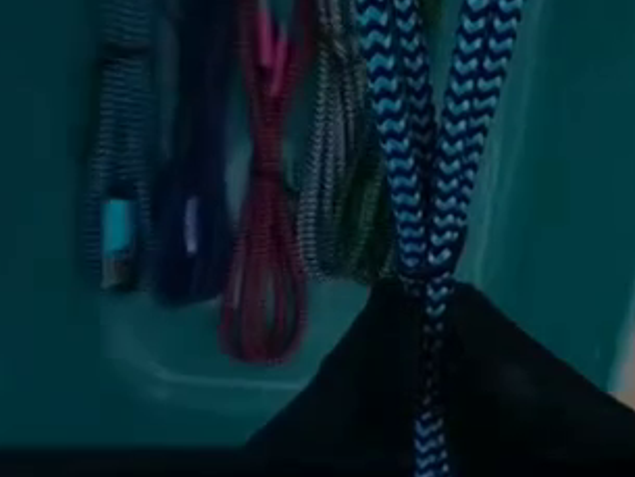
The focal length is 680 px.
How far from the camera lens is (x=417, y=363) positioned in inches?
3.22

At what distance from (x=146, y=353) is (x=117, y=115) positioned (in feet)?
0.296

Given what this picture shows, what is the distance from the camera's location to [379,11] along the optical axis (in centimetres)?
9.7

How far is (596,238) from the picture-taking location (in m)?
0.202

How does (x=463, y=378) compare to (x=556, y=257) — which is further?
(x=556, y=257)

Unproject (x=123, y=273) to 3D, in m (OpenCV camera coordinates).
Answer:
(-0.065, 0.012, 0.236)

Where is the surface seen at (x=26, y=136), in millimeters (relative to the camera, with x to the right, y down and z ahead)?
(-94, -33, 225)

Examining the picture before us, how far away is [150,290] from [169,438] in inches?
2.34

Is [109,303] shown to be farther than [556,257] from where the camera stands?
Yes

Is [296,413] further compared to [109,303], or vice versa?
[109,303]

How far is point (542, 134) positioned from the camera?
0.761 feet

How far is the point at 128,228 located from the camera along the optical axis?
23.1 centimetres

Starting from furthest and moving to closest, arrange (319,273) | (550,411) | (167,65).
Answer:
1. (319,273)
2. (167,65)
3. (550,411)

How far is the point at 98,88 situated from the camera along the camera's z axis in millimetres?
219

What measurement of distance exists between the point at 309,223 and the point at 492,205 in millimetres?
70

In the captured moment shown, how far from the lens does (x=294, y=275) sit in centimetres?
24.4

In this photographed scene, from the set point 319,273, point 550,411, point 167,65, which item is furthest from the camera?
point 319,273

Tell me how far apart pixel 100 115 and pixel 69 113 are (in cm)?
1.2

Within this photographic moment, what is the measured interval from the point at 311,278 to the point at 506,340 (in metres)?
0.166

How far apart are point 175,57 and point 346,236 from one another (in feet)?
0.267

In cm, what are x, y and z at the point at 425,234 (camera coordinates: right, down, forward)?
(1.6, -0.1, 10.0)

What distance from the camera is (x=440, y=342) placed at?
0.299 ft

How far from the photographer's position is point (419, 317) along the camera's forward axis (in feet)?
0.304
